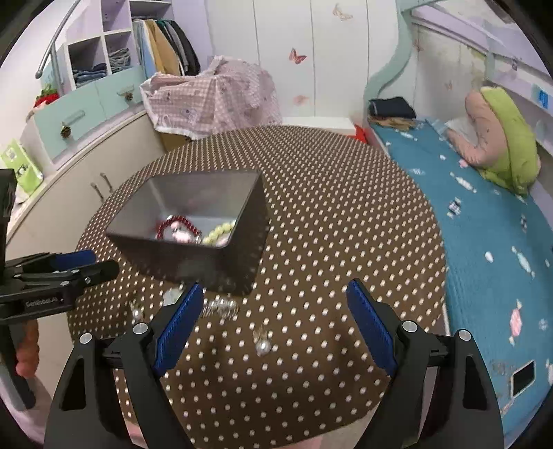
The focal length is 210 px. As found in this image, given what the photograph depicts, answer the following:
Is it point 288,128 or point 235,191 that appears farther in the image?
point 288,128

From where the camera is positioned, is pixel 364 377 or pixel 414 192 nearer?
pixel 364 377

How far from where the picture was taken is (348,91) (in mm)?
1309

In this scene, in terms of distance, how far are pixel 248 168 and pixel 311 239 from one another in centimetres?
18.0

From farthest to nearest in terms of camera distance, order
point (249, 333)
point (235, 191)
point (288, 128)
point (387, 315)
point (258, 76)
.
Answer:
point (258, 76) → point (288, 128) → point (235, 191) → point (249, 333) → point (387, 315)

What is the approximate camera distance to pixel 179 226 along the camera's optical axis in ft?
0.832

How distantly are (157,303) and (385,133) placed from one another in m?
1.406

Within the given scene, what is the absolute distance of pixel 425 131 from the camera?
1.138m

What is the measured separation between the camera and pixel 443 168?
0.806 m

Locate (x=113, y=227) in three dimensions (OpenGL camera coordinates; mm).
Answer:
(-163, 2, -175)

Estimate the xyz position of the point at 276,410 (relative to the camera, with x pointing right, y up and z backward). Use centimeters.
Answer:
(0.3, -12.7, -11.0)

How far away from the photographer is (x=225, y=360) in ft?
0.464

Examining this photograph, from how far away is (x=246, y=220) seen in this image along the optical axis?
160 millimetres

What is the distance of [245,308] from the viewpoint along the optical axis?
17.3 cm

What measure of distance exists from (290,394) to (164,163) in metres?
0.468

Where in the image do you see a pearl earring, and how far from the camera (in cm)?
(263, 346), 14.1 cm

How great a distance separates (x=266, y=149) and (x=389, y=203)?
0.791 ft

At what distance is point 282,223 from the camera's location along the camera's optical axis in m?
0.240
